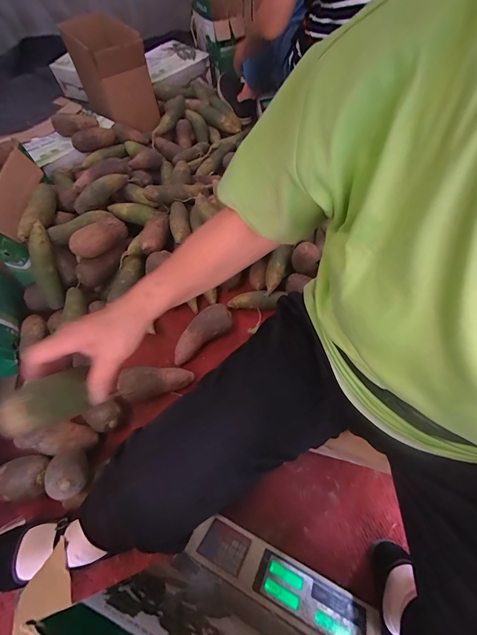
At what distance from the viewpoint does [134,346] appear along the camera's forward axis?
13.35 inches

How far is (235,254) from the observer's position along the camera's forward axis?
1.244 feet

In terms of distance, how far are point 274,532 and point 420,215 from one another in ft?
2.013

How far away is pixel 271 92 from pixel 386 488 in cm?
151.9

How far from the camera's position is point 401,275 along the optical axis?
0.231 metres

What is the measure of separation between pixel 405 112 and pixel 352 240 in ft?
0.296

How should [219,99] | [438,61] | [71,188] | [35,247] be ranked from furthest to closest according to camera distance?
[219,99] > [71,188] > [35,247] > [438,61]

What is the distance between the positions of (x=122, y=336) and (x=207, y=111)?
1.327 meters

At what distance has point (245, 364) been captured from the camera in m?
0.377

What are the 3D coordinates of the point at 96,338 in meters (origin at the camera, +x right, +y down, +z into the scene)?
(-0.148, 0.022, 0.321)

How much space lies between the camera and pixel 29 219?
2.775 feet

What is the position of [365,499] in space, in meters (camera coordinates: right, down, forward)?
(0.250, 0.358, 0.609)

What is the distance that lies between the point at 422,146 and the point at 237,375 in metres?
0.277

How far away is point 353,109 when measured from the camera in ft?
0.676

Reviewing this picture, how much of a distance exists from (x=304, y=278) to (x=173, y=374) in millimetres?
414

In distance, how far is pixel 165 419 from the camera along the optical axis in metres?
0.334

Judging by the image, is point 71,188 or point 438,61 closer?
point 438,61

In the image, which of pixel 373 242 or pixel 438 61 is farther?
pixel 373 242

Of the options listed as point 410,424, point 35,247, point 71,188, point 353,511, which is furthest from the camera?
point 71,188

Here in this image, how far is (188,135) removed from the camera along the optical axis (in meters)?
1.248

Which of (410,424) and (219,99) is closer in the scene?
(410,424)

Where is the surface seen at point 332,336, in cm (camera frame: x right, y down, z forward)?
(10.8, 2.2, 35.6)

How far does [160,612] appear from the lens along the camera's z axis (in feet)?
1.035
